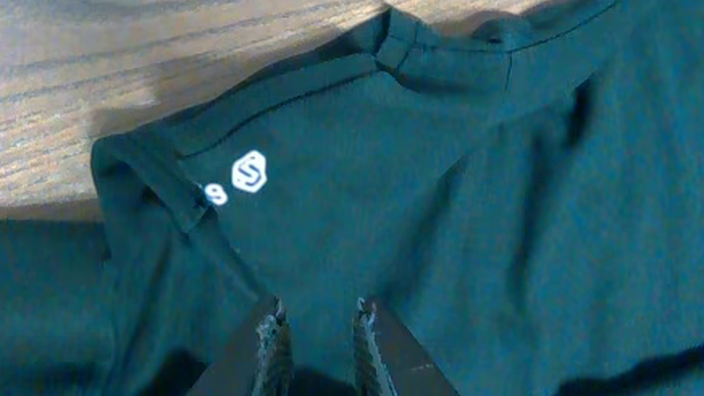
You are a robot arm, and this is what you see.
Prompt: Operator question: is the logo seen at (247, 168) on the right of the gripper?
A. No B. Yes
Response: A.

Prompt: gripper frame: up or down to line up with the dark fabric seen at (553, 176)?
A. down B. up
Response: A.

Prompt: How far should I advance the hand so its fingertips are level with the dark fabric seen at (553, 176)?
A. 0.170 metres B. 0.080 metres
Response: A.

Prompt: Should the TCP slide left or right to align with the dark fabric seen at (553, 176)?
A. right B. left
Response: A.

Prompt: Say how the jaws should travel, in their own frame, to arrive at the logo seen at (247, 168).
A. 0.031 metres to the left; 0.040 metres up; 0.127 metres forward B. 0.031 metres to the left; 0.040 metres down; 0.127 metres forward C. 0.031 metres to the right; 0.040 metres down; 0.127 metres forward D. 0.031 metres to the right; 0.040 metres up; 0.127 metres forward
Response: B.

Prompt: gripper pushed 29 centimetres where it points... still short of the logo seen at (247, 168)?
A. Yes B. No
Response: B.

